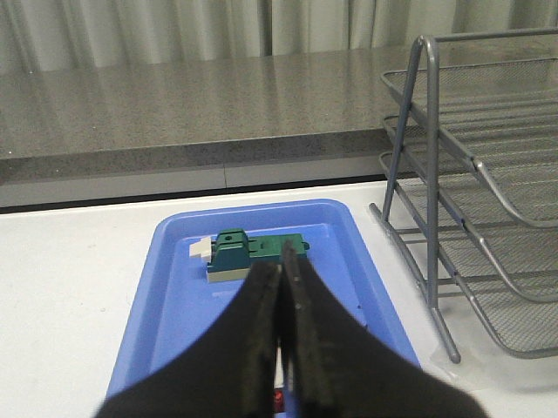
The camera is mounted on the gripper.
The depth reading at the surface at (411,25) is 1277 millimetres.
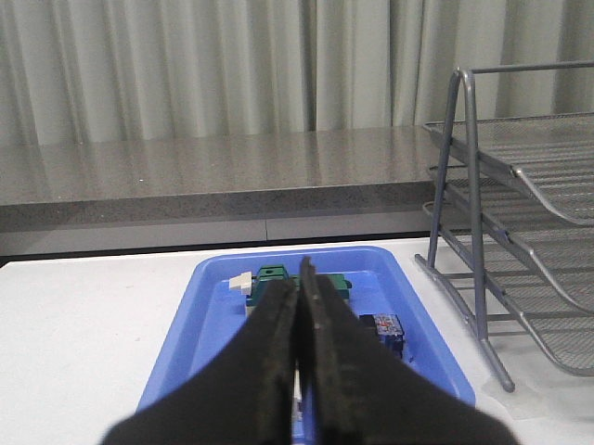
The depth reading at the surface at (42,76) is 1227 millimetres.
